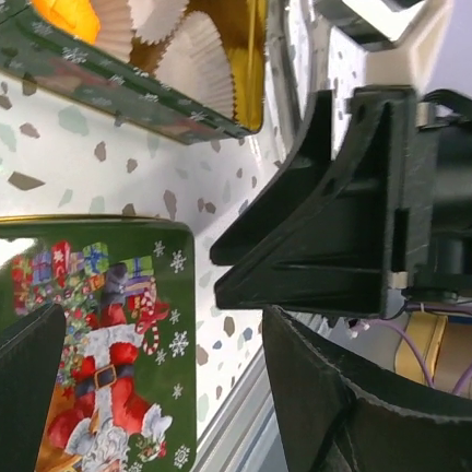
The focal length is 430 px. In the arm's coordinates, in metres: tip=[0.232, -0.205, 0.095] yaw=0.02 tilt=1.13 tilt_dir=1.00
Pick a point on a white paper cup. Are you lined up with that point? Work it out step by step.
White paper cup: at (193, 66)
Spot straight below the gripper: (47, 295)
Error right in the image: about 0.107 m
Error up in the image: about 0.140 m
Image right, in the arm's axes = (cos(yaw), sin(yaw)) = (cos(0.02), sin(0.02)) = (1.000, 0.020)
Image up, in the arm's axes = (-sin(yaw), cos(yaw)) = (-0.020, 1.000)
Move = error right * image right + error up * image up = 0.107 * (1.000, 0.020) + 0.140 * (-0.020, 1.000) = (0.104, 0.142) m
Goal = tip + move = (0.232, -0.205) + (0.104, 0.142) = (0.336, -0.063) m
Length of the move = sqrt(0.104^2 + 0.142^2) = 0.176 m
Lined up (within 0.02 m)? 0.176 >= 0.02, so no
